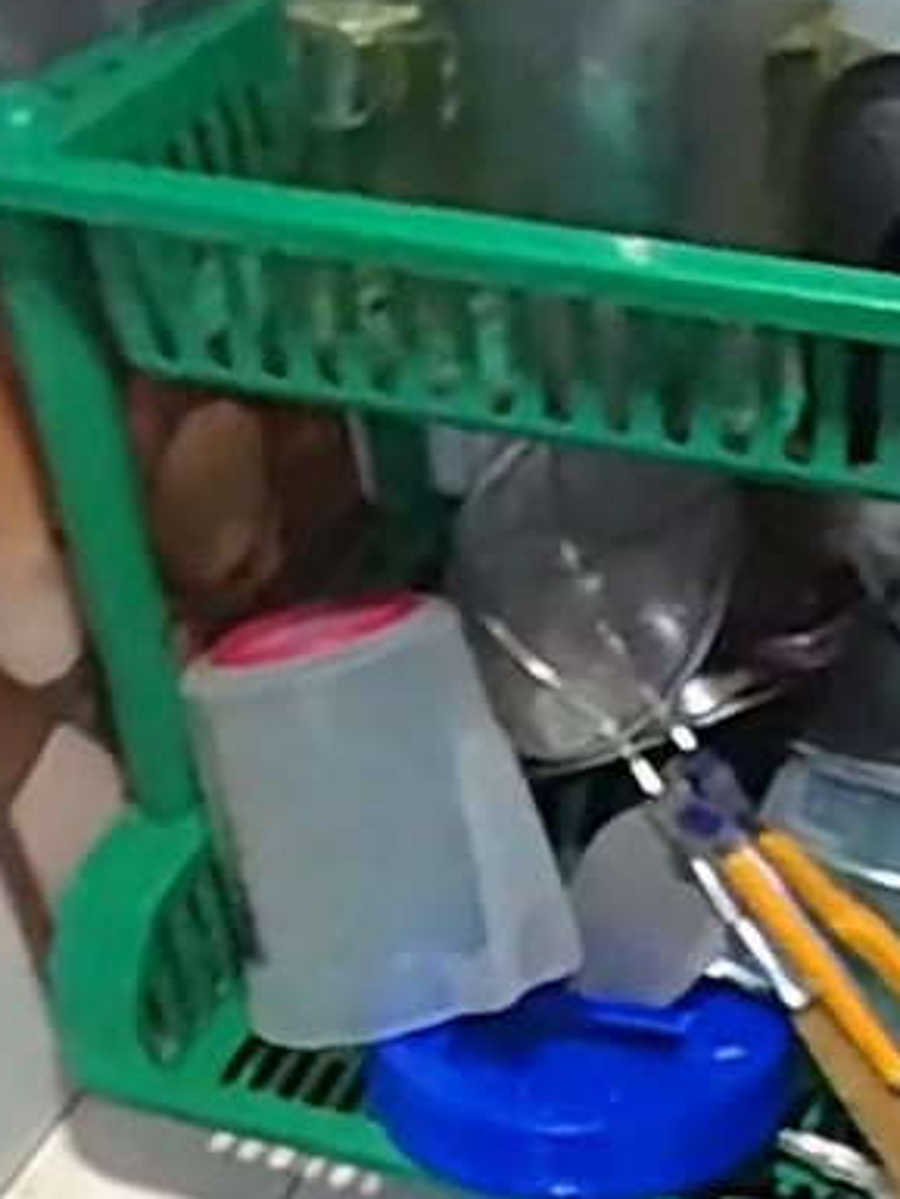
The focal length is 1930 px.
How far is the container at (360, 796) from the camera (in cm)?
75.2
